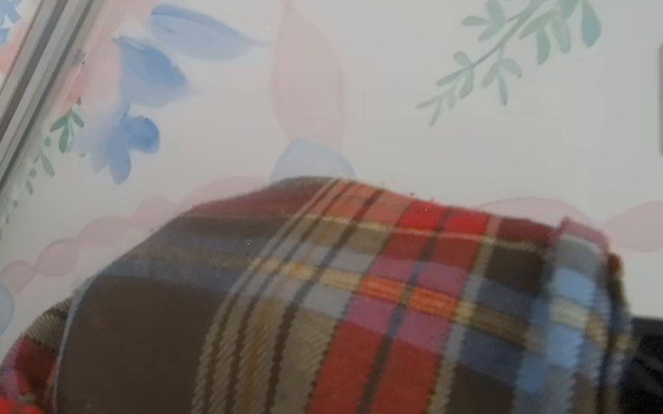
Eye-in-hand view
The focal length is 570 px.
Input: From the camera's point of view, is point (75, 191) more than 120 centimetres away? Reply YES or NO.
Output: NO.
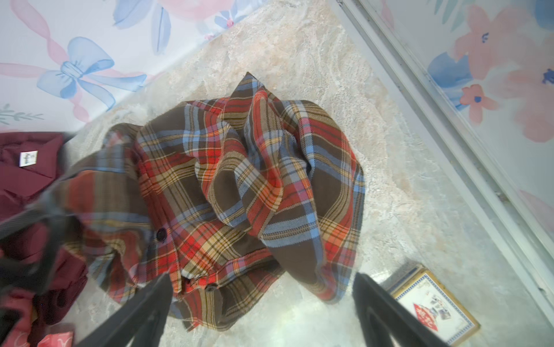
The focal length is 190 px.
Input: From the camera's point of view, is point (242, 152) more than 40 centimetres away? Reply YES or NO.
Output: NO.
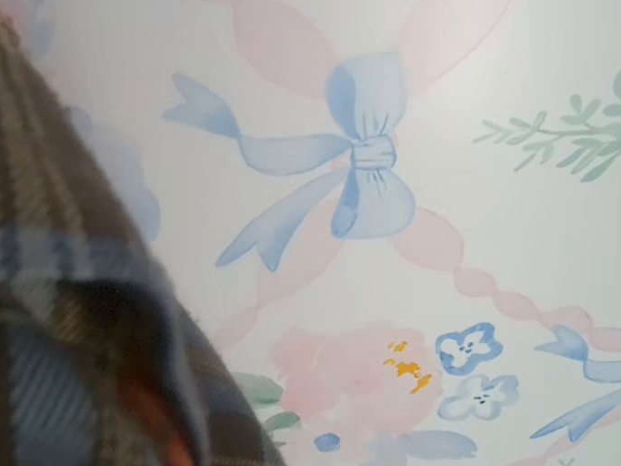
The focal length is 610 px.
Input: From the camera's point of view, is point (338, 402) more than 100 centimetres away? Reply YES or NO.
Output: NO.
